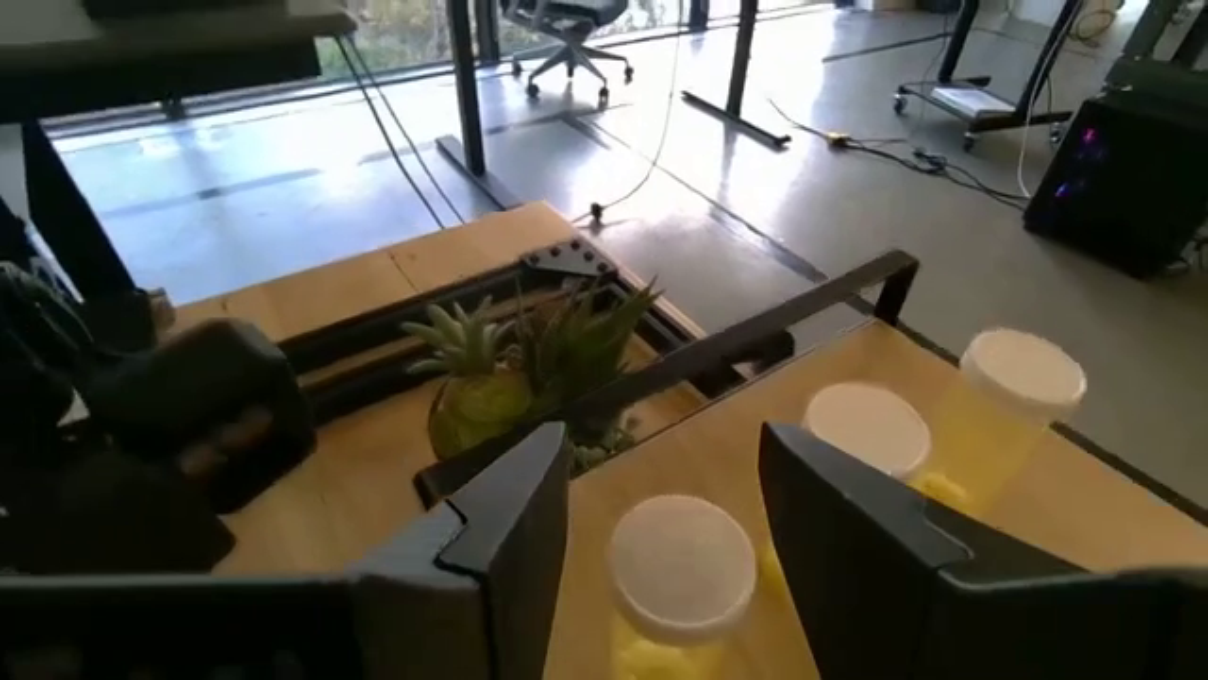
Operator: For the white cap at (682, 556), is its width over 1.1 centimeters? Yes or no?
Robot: Yes.
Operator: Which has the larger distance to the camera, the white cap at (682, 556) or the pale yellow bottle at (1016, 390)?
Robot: pale yellow bottle
